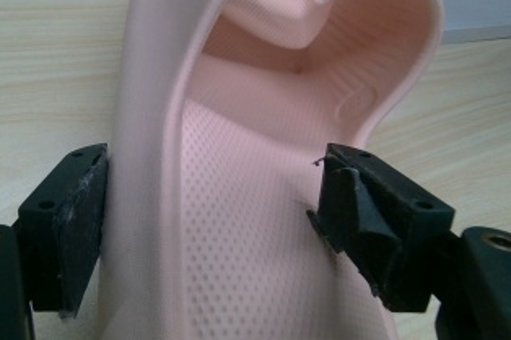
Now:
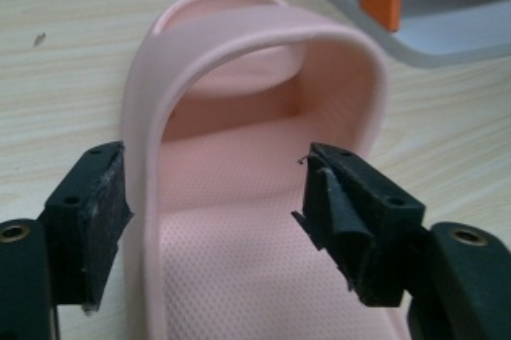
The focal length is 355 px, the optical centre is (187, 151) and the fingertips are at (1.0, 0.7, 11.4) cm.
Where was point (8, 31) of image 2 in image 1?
out of view
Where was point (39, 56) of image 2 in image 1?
[20, 1]
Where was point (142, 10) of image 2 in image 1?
out of view
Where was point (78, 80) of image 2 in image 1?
[61, 29]
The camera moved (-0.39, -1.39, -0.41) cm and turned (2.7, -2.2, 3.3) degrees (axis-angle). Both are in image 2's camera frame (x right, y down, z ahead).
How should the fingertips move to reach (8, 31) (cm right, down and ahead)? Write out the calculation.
Match in image 1: out of view, so can't triangulate
Estimated depth ≈ 24.3 cm
Right of the camera = (x - centre x) × depth / focal length = (8 - 187) × 24.3 / 355 = -12.3 cm
Down from the camera = (y - centre y) × depth / focal length = (31 - 151) × 24.3 / 355 = -8.2 cm
Offset = (right, down, depth) - fingertips = (-12.3, -8.2, 24.3) - (1.0, 0.7, 11.4) = (-13.3, -8.9, 12.9) cm
Is that point where the fingertips would close? no
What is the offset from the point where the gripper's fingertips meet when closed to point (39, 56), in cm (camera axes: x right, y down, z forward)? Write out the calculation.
Match in image 1: (20, 1)
Lens distortion: small
Corrected for the turn = (20, 1) rotated by (-2.7, 2.2, -3.3) degrees = (32, 32)
Disparity in y = 32 - 56 = -24 px
Pixels from centre = 32 - 151 = -119 px
Depth = (focal length × move down - pixels from centre × move ahead) / disparity = (355 × (-1.39) - (-119) × (-0.41)) / (-24) = (-493.45 - 48.79) / (-24) = -542.24 / (-24) = 22.6 cm
Right of the camera = (x - centre x) × depth / focal length = (39 - 187) × 22.6 / 355 = -9.4 cm
Down from the camera = (y - centre y) × depth / focal length = (56 - 151) × 22.6 / 355 = -6.0 cm
Offset = (right, down, depth) - fingertips = (-9.4, -6.0, 22.6) - (1.0, 0.7, 11.4) = (-10.4, -6.7, 11.2) cm
Is that point where the fingertips would close? no
